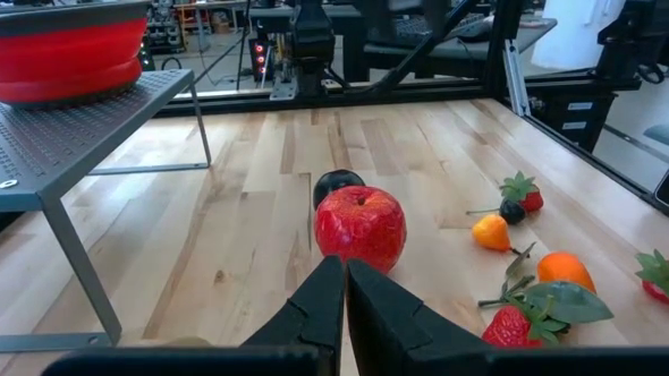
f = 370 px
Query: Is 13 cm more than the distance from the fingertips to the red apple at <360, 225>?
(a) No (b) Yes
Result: (a)
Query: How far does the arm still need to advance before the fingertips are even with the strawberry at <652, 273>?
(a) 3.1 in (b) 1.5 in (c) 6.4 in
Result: (c)
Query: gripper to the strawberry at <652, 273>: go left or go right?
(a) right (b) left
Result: (a)
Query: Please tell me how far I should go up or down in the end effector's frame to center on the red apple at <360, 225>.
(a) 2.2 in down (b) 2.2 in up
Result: (a)
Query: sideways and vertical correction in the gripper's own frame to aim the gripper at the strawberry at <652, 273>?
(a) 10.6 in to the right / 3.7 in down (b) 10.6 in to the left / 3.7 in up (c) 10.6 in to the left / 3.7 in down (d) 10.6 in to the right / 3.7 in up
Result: (a)
